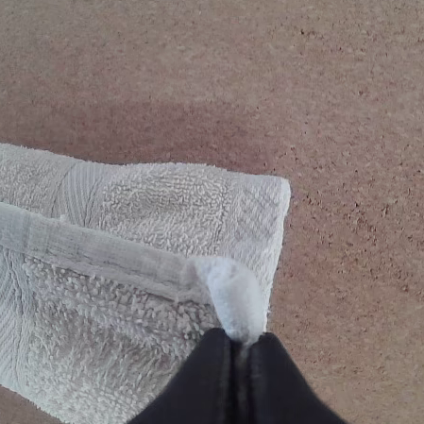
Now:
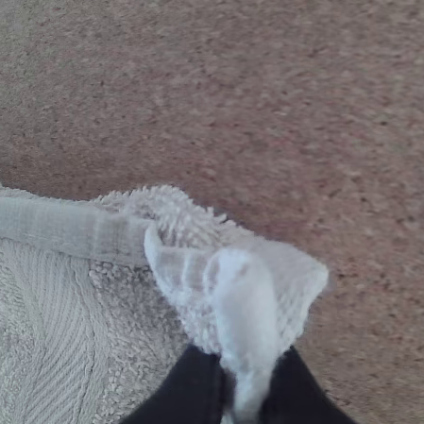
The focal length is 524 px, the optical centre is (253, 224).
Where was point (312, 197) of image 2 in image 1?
[270, 158]
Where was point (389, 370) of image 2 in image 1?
[310, 250]
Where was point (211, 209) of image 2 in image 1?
[213, 164]
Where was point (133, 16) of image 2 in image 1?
[177, 64]
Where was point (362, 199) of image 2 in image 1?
[295, 158]
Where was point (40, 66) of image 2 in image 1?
[105, 84]
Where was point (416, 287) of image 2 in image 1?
[323, 201]
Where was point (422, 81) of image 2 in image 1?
[327, 105]
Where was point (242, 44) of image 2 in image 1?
[239, 84]
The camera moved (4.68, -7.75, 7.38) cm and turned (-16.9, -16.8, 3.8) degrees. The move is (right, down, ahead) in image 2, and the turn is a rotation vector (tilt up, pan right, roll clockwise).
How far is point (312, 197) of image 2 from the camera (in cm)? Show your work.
Match in image 1: (270, 158)
Lens distortion: small
Corrected for the turn = (270, 158) rotated by (16.9, 16.8, -3.8) degrees = (429, -27)
Disparity in y = -27 − 197 = -224 px
Pixels from centre = -27 − 224 = -251 px
Depth = (focal length × move down − pixels from centre × move ahead) / disparity = (524 × (-7.75) − (-251) × 7.38) / (-224) = (-4061 − (-1852.38)) / (-224) = -2208.62 / (-224) = 9.9 cm
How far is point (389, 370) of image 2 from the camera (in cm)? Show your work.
Match in image 1: (310, 250)
Lens distortion: too large to triangulate
Depth ≈ 9.8 cm
